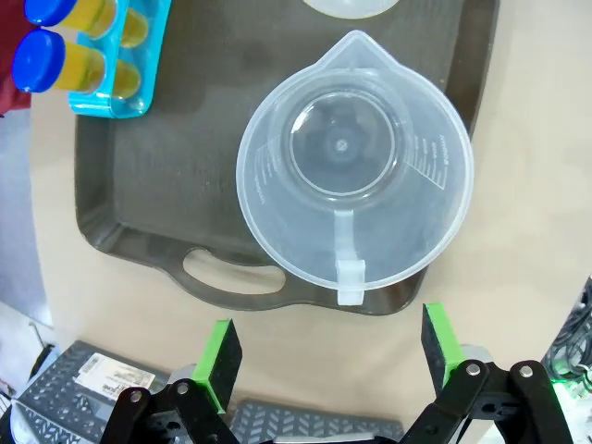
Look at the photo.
Measured from the camera, the spot at pixel (363, 261) is 16.1 cm away.
The vector from the spot at pixel (123, 158) to the spot at pixel (524, 65) has a length of 33.5 cm.
Comparing the spot at pixel (296, 240) with the spot at pixel (123, 158), the object at greater depth is the spot at pixel (123, 158).
Measured from the camera, the spot at pixel (442, 128) is 13.2 cm away.
The estimated depth of the spot at pixel (469, 79) from the camera is 19.2 cm.
As the crow flies, the spot at pixel (363, 261) to the spot at pixel (469, 79) is 14.7 cm.
